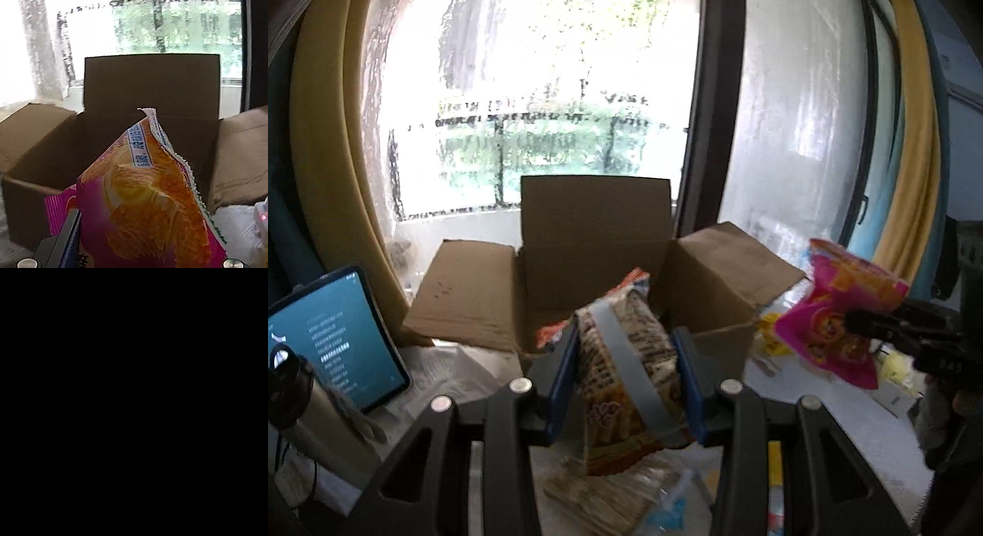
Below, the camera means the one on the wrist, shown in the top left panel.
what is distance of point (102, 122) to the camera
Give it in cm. 51.8 cm from the camera.
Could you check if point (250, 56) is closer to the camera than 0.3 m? no
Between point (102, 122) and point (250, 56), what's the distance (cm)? It comes to 30.4 cm.
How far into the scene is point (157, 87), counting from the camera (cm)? It's about 46.8 cm away.
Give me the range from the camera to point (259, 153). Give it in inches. Around 11.4 in.
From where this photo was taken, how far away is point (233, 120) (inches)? It's 15.7 in away.
